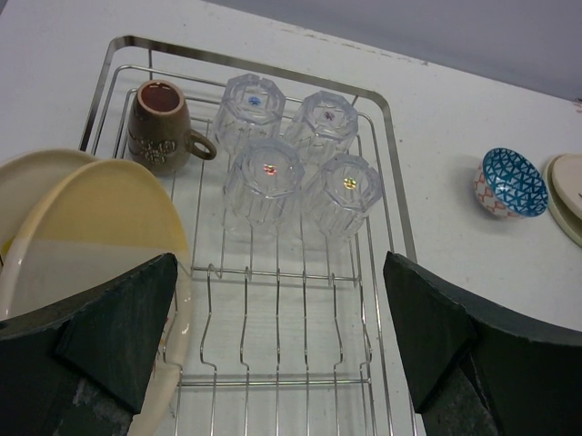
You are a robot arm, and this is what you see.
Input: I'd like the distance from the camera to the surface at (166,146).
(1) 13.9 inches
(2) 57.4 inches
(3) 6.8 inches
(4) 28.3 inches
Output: 1
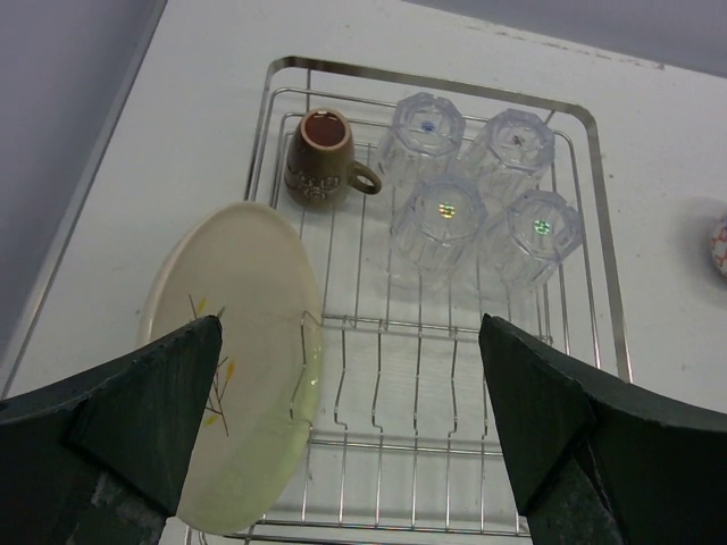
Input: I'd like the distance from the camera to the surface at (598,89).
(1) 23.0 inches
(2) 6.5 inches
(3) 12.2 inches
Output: 1
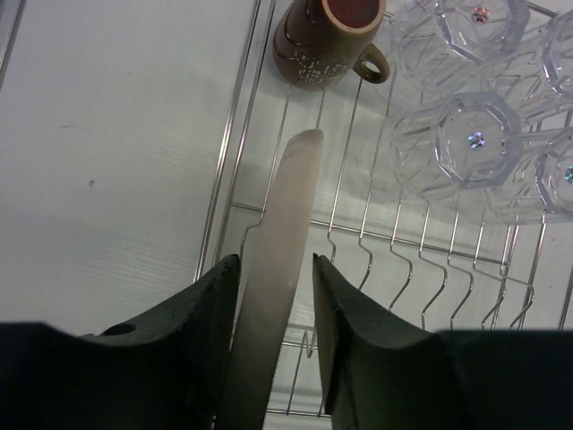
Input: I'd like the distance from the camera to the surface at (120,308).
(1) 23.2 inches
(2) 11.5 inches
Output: 2
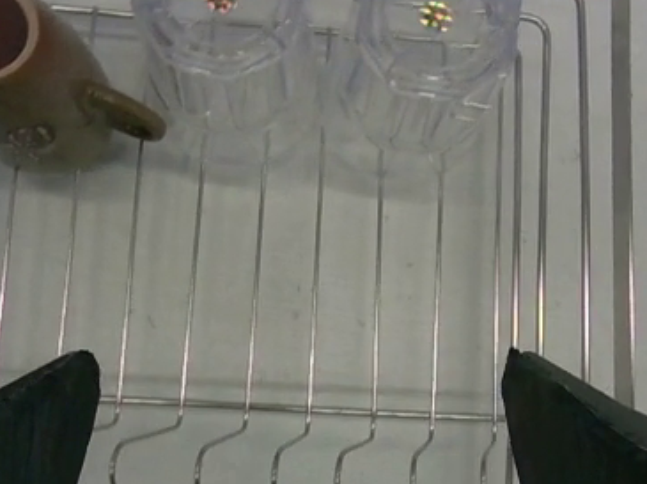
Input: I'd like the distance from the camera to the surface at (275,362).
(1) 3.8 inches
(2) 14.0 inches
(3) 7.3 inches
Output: 2
